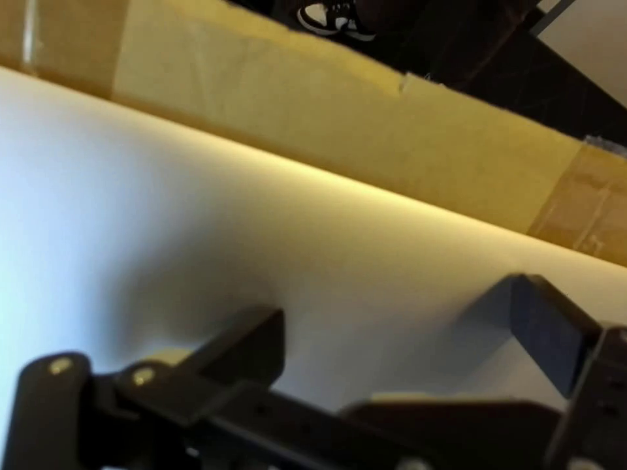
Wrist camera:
farther of the spot at (172, 132) and the spot at (271, 284):
the spot at (271, 284)
the spot at (612, 297) distance from viewpoint:
17.1 centimetres
the spot at (133, 236) camera depth:
13.3 centimetres
viewer distance to the spot at (157, 414):
8.9 centimetres
